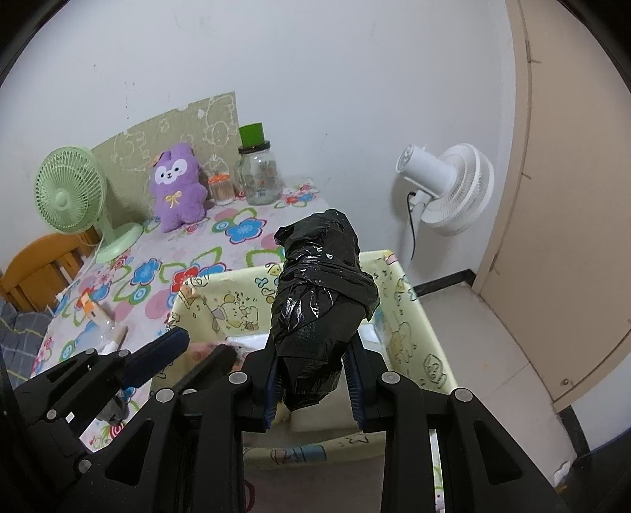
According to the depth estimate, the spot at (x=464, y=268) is 113.0 cm from the camera.
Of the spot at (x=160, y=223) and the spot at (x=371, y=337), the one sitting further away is the spot at (x=160, y=223).
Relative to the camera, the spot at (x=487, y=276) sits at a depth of 105.5 cm.
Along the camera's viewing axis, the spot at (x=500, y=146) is 69.4 cm out.
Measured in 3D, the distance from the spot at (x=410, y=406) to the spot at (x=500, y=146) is 113.8 cm.
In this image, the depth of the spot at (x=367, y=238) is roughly 86.0 cm.
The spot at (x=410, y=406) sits 6.1 cm from the camera.
